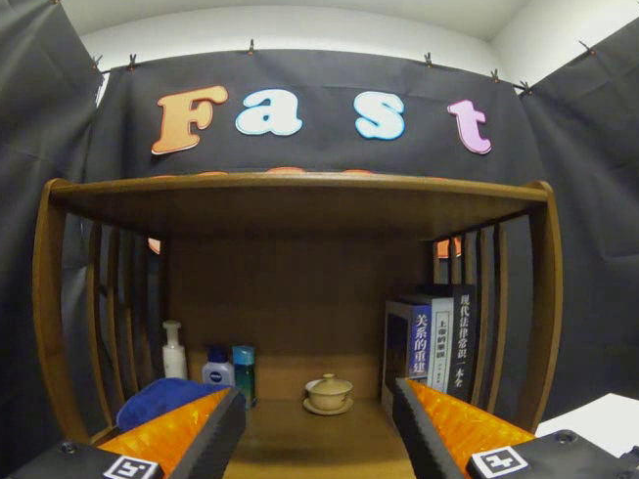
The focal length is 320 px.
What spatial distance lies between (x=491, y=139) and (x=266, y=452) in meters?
1.532

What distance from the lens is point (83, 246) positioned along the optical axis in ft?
3.057

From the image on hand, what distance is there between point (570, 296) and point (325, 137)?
117.6 cm

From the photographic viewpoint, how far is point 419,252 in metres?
0.651

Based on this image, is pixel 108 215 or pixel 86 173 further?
pixel 86 173

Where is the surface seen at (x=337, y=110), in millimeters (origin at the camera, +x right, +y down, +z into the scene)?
(67, -564, 1132)

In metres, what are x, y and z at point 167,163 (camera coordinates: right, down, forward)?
(-0.521, -0.309, 0.995)

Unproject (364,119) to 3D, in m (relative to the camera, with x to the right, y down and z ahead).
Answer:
(0.172, -0.529, 1.143)

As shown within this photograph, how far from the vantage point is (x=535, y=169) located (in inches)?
49.55

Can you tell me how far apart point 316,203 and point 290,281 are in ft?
1.008

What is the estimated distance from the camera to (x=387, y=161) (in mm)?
1112

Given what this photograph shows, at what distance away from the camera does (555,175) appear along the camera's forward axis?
1223mm

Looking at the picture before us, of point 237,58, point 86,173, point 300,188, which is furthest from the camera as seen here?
point 237,58

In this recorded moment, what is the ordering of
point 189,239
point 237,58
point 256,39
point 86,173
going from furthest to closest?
point 256,39
point 237,58
point 86,173
point 189,239

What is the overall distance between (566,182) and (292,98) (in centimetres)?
128.8

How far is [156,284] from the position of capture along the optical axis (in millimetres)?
563

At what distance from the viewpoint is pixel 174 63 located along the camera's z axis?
1099 mm

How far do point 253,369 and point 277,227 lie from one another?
30.9cm

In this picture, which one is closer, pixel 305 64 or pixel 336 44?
pixel 305 64

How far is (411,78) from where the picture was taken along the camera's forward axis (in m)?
1.271

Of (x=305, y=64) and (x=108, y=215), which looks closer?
(x=108, y=215)

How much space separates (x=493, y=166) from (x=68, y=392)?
1.539 meters

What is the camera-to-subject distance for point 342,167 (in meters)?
1.070
